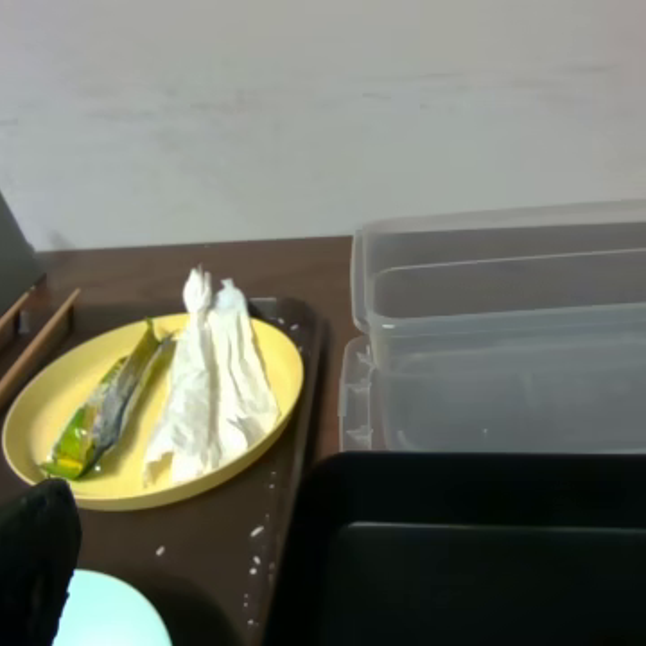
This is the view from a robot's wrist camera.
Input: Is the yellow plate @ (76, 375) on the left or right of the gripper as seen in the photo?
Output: left
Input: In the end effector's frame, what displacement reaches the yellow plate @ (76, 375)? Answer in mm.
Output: left by 197, down by 131, forward by 277
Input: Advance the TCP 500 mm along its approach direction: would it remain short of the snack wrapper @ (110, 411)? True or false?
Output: False.
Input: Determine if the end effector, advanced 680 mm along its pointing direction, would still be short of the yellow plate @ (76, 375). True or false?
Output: False.
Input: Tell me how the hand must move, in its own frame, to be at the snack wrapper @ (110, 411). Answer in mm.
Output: left by 154, down by 129, forward by 230
